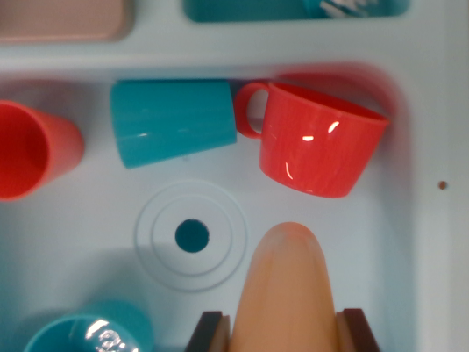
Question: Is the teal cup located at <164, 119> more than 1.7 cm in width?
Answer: yes

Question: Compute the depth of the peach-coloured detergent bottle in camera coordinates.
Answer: About 13.0 cm from the camera.

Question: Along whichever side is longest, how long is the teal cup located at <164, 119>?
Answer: Estimated 5.3 cm.

